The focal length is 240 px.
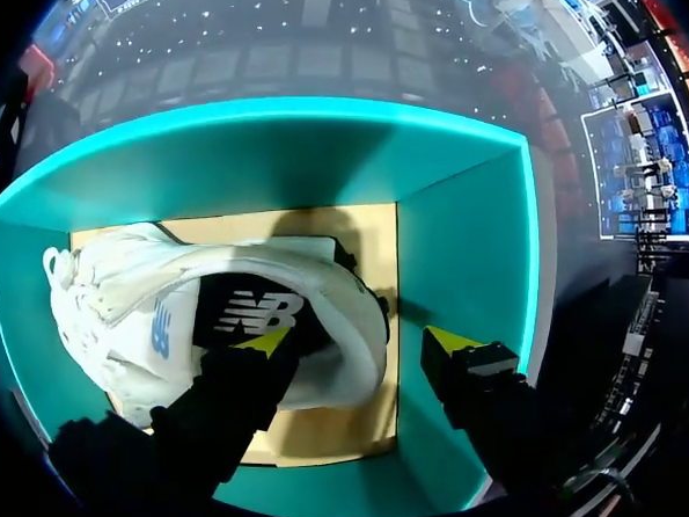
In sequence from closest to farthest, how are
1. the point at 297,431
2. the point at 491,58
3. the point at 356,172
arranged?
the point at 356,172, the point at 297,431, the point at 491,58

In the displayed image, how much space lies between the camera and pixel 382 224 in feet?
0.65

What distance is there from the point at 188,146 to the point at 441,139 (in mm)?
83

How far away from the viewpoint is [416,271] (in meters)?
0.17

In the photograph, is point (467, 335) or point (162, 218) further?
point (162, 218)

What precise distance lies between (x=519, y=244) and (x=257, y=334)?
15.2 centimetres

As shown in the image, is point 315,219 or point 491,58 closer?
point 315,219

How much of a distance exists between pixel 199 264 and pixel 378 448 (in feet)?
0.88

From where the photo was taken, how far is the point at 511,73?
9.29 inches

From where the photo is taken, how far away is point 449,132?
0.07 metres

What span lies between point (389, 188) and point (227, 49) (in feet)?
0.75

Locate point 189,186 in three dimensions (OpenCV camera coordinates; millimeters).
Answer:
(-74, -32, 96)

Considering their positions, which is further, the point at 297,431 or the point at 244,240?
the point at 297,431

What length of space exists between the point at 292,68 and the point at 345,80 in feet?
0.18

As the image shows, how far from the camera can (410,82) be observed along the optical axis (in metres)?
0.20

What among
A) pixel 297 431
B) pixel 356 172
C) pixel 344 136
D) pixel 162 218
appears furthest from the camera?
pixel 297 431

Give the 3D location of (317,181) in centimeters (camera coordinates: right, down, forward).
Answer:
(-1.4, -3.8, 11.8)

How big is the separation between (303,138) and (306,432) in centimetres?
25.2

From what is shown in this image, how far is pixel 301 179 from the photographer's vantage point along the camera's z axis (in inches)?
4.38

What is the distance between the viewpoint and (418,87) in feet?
0.68

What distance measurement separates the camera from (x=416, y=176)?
4.77 inches

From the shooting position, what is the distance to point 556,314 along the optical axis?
28.8cm

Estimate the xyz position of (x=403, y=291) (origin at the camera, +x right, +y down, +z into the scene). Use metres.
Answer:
(0.048, 0.027, 0.197)
